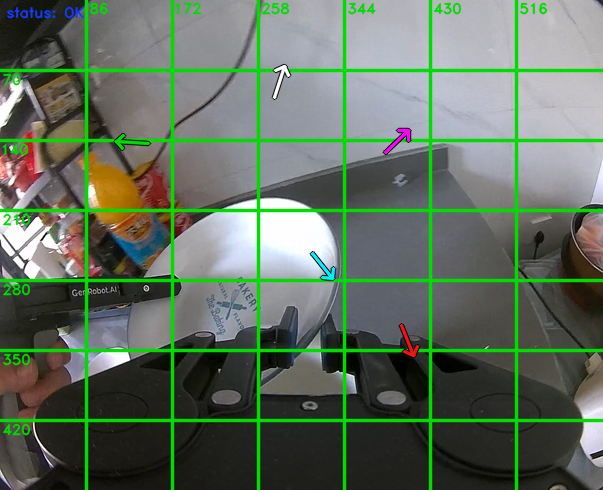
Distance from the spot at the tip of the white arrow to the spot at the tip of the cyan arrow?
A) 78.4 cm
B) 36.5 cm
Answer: B) 36.5 cm
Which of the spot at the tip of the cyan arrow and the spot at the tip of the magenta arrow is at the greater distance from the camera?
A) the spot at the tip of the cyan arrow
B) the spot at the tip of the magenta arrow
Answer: B) the spot at the tip of the magenta arrow
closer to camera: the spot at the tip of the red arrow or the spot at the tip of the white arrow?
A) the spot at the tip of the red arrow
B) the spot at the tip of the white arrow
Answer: A) the spot at the tip of the red arrow
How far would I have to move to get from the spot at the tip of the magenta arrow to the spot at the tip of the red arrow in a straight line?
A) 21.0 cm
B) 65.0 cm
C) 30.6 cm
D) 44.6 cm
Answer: D) 44.6 cm
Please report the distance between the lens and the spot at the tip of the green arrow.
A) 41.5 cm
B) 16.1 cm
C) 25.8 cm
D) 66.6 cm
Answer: A) 41.5 cm
